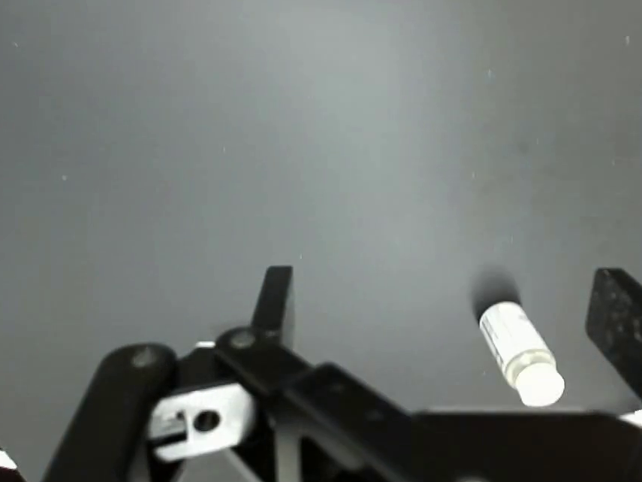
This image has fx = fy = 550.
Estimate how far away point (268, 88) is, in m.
0.461
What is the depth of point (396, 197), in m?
0.522
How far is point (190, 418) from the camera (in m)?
0.112
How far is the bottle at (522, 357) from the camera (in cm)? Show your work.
Physical size: about 11.5 cm
Edge pixels: (490, 307), (552, 403)
Size in pixels = sqrt((552 - 490)^2 + (403 - 307)^2) = 114 px
Distance from the camera = focal length * physical size / size in pixels = 550 * 11.5 / 114 = 55.5 cm
